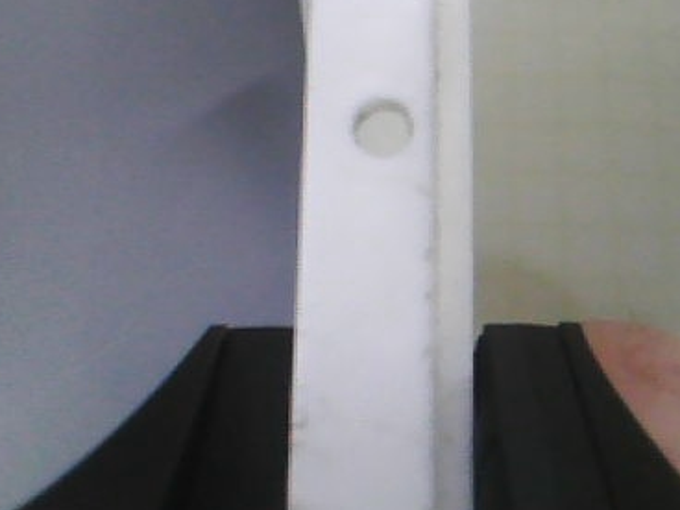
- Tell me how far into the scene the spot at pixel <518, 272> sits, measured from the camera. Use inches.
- 12.7 inches
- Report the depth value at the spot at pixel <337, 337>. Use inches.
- 3.9 inches
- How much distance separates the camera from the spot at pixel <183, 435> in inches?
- 3.5 inches
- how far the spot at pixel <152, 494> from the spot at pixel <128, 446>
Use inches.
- 0.4 inches
